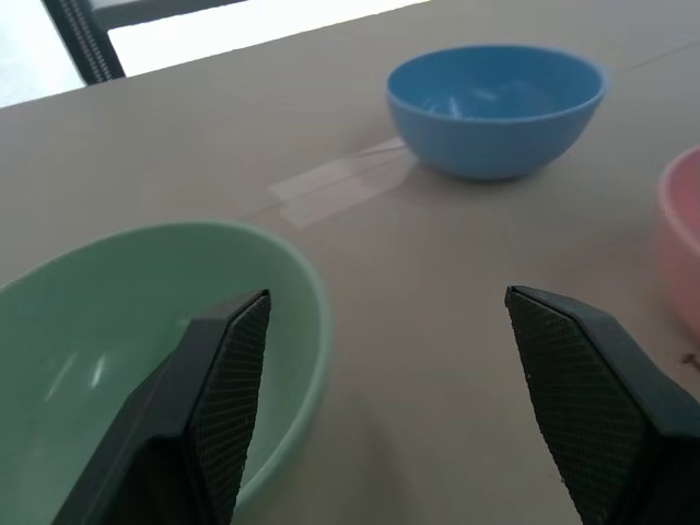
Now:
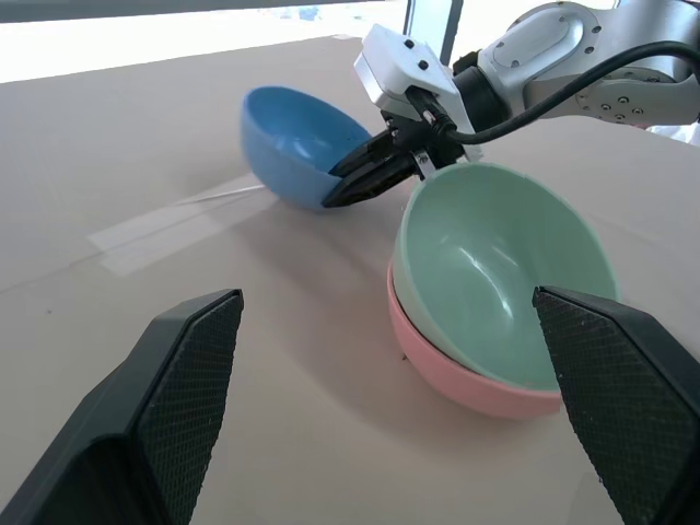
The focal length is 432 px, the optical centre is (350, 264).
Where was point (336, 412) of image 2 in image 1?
hidden
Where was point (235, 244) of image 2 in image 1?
[416, 207]
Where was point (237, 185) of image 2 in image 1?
hidden
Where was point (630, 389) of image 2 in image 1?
on the gripper
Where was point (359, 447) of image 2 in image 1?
hidden
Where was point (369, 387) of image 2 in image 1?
hidden
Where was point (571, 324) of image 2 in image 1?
on the gripper
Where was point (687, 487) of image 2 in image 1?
on the gripper
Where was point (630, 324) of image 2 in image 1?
on the gripper
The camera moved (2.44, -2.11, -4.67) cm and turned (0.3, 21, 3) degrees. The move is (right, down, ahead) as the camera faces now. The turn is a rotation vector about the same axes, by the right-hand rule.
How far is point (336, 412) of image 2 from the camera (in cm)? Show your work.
Same point in image 1: hidden, so can't triangulate
Estimated depth ~ 23.5 cm
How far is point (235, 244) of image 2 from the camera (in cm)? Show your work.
Same point in image 1: (416, 207)
Lens distortion: small
With the camera's turn undone = (416, 207) rotated by (-0.3, -21, -3) degrees = (253, 209)
Disparity in y = 209 - 244 = -35 px
Pixels from centre = 209 - 264 = -55 px
Depth = (focal length * move down - pixels from centre * move ahead) / disparity = (432 * (-2.11) - (-55) * (-4.67)) / (-35) = (-911.52 - 256.85) / (-35) = -1168.37 / (-35) = 33.4 cm
